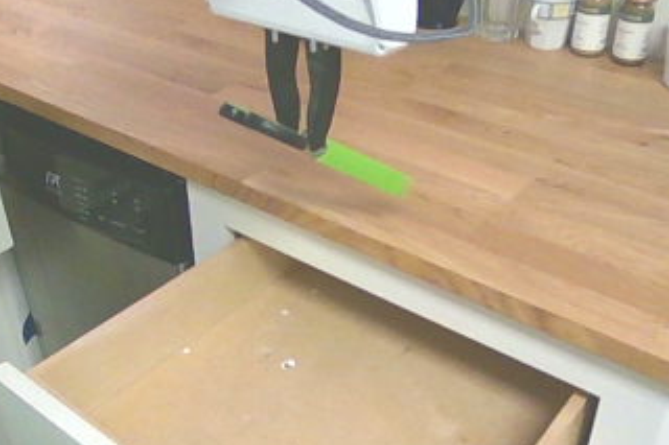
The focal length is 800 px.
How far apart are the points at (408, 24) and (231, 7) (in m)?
0.167
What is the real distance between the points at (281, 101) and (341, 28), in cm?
10.7
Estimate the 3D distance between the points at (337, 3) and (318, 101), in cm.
9.0
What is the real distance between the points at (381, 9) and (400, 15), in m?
0.019
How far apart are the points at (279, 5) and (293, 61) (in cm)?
5.2
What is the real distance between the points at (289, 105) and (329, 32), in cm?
9.2
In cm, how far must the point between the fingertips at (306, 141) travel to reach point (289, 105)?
3.5
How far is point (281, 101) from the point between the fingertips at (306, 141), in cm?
4.1
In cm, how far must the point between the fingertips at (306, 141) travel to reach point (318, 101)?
5.1
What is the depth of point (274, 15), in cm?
63.8
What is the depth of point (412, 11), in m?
0.581
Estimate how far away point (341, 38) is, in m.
0.599
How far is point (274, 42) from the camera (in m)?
0.660
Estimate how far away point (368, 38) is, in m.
0.580
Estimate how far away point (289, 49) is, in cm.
65.7
